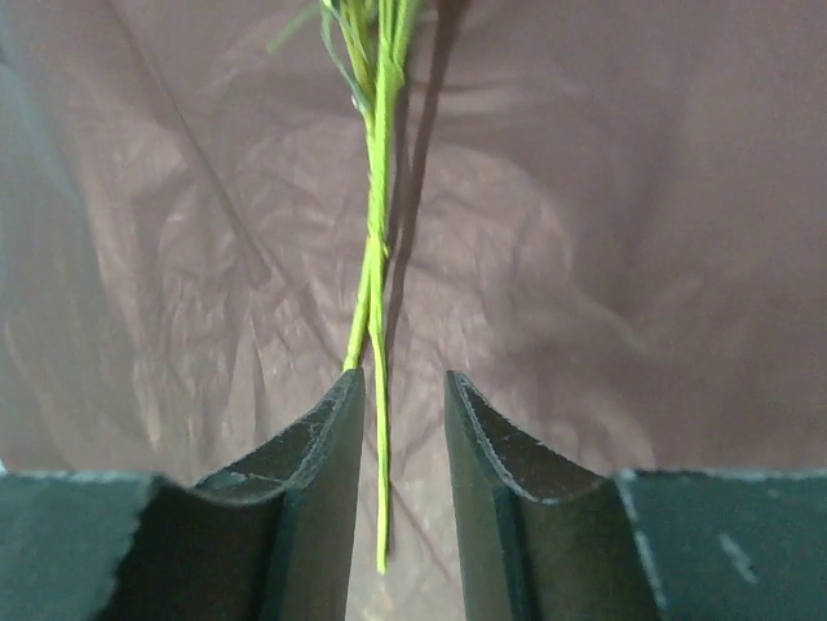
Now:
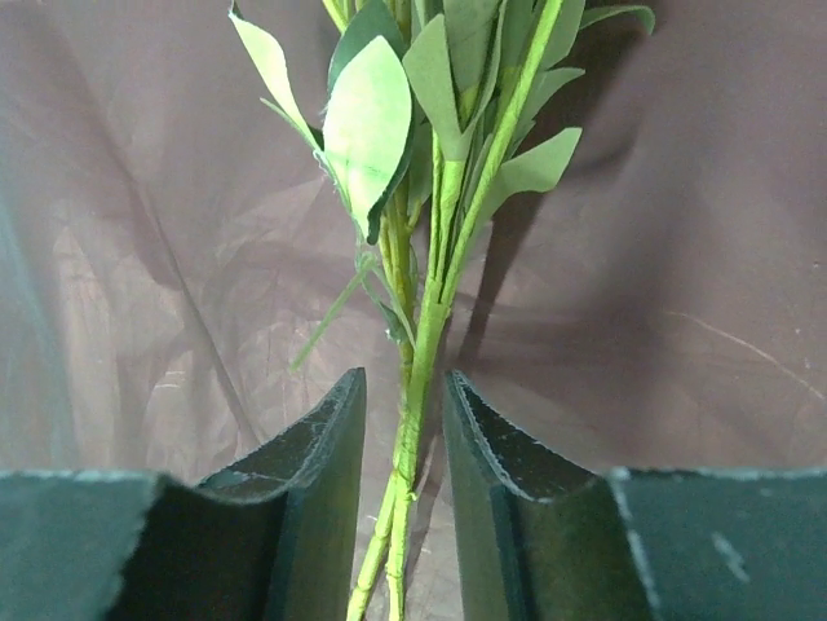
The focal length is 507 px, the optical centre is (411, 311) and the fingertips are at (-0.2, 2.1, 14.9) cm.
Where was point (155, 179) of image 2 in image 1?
[152, 31]
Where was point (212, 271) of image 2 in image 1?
[209, 106]
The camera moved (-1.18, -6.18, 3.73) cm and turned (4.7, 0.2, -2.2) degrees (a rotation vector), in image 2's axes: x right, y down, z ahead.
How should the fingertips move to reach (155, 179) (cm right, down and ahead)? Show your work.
Same point in image 1: (152, 31)
Lens distortion: small
Corrected for the turn = (152, 31) rotated by (-4.7, -0.2, 2.2) degrees = (170, 73)
Shift in y = 73 − 179 = -106 px
Pixels from centre = 73 − 311 = -238 px
Depth = (focal length × move down − pixels from centre × move ahead) / shift = (507 × (-6.18) − (-238) × 3.73) / (-106) = (-3133.26 − (-887.74)) / (-106) = -2245.52 / (-106) = 21.2 cm
Right of the camera = (x − centre x) × depth / focal length = (155 − 411) × 21.2 / 507 = -10.7 cm
Down from the camera = (y − centre y) × depth / focal length = (179 − 311) × 21.2 / 507 = -5.5 cm
Offset = (right, down, depth) − fingertips = (-10.7, -5.5, 21.2) − (-0.2, 2.1, 14.9) = (-10.5, -7.6, 6.3) cm
If I closed now, would that point be between the fingertips? no
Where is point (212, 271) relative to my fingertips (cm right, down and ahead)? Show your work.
Same point in image 1: (209, 106)
Lens distortion: small
Corrected for the turn = (209, 106) rotated by (-4.7, -0.2, 2.2) degrees = (220, 145)
Shift in y = 145 − 271 = -126 px
Pixels from centre = 145 − 311 = -166 px
Depth = (focal length × move down − pixels from centre × move ahead) / shift = (507 × (-6.18) − (-166) × 3.73) / (-126) = (-3133.26 − (-619.18)) / (-126) = -2514.08 / (-126) = 20.0 cm
Right of the camera = (x − centre x) × depth / focal length = (212 − 411) × 20.0 / 507 = -7.9 cm
Down from the camera = (y − centre y) × depth / focal length = (271 − 311) × 20.0 / 507 = -1.6 cm
Offset = (right, down, depth) − fingertips = (-7.9, -1.6, 20.0) − (-0.2, 2.1, 14.9) = (-7.7, -3.7, 5.1) cm
If I closed now, would that point be between the fingertips? no
